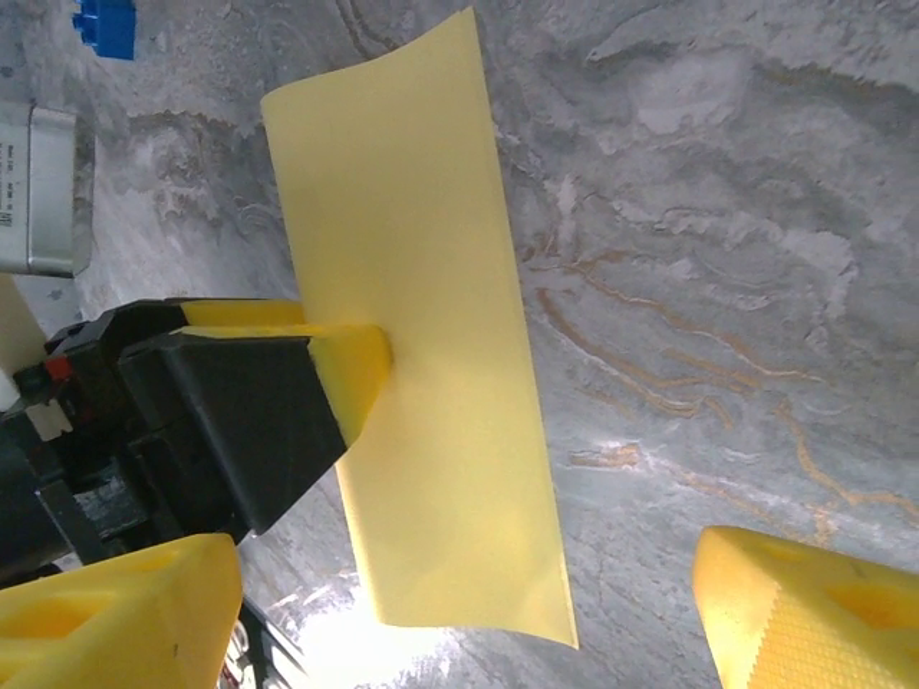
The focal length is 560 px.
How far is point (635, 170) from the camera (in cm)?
13.2
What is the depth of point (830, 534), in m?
0.12
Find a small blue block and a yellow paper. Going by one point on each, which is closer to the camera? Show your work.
Small blue block: pixel (104, 22), depth ≈ 32.3 cm
Yellow paper: pixel (384, 154), depth ≈ 19.4 cm
Comparison: 19.4 < 32.3
Closer: yellow paper
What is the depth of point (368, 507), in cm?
23.8
